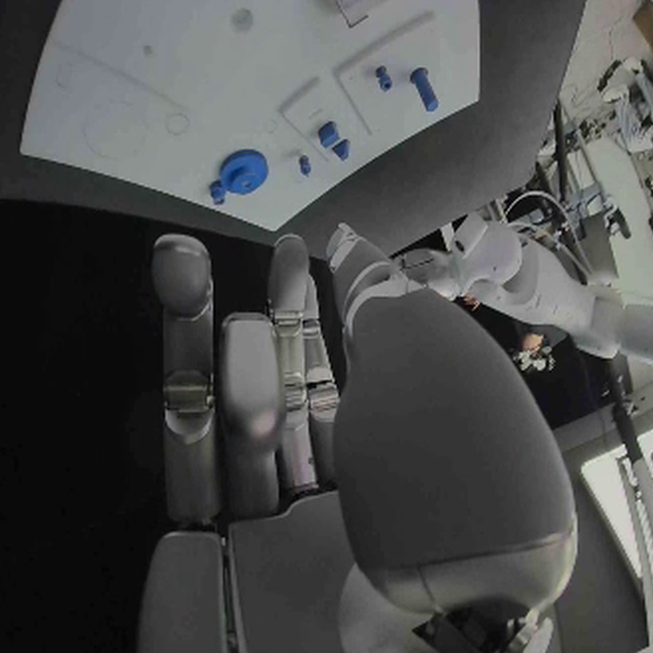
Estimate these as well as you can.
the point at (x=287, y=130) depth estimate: 28.0 cm.
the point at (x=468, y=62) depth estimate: 23.4 cm.
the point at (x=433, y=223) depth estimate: 70.0 cm.
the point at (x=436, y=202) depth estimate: 58.5 cm.
